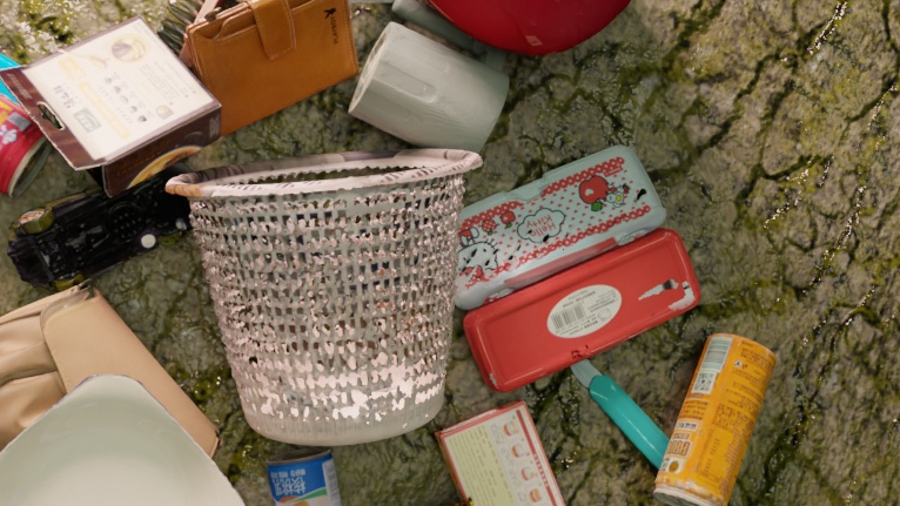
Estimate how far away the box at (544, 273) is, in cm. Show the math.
Edges: (464, 327), (677, 234)
True size: about 19.2 cm
Apparent size = sqrt((677 - 464)^2 + (327 - 234)^2) = 232 px
Focal length: about 1080 px
Distance from the camera = focal length * true size / apparent size = 1080 * 19.2 / 232 = 89.4 cm
